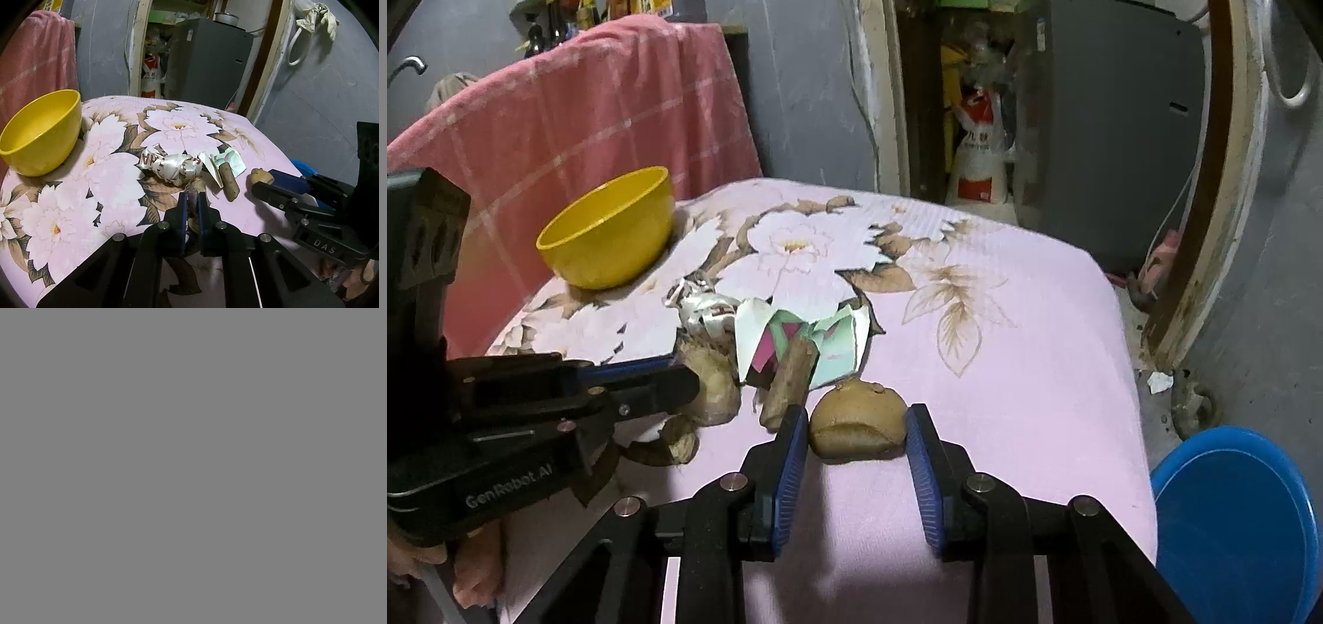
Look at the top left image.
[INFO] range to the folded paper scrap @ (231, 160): 6.6 in.
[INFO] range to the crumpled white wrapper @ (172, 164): 5.0 in.
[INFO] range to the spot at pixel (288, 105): 26.9 in.
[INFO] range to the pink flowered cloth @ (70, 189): 4.4 in.
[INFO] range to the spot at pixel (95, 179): 5.0 in.
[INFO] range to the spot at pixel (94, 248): 3.3 in.
